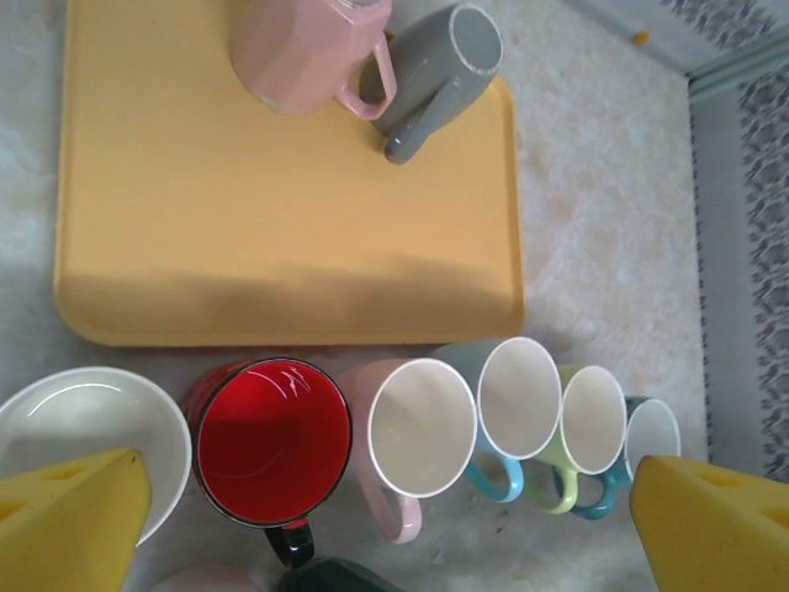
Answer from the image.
**Question:** To reach the grey mug located at (448, 56), which way would the red mug located at (269, 419) need to slide across the image, right or left?
**Answer:** Right

**Question:** Looking across the image horizontally, which side of the yellow tray located at (223, 221) are the gripper fingers on?
**Answer:** Right

**Question:** With the wrist camera held in place, toward which side should the glossy round white mug located at (80, 412) be moved to centre it horizontally in the image?
**Answer:** Right

**Question:** Moving the glossy round white mug located at (80, 412) horizontally to reach the pink faceted mug located at (297, 49): right or left?
**Answer:** Right

**Question:** Which direction in the image, down or up, should the glossy round white mug located at (80, 412) be moved toward the grey mug located at (448, 56)?
**Answer:** Up

**Question:** Taking the red mug located at (269, 419) as the starting point, is the yellow tray located at (223, 221) up or down in the frame?
**Answer:** Up

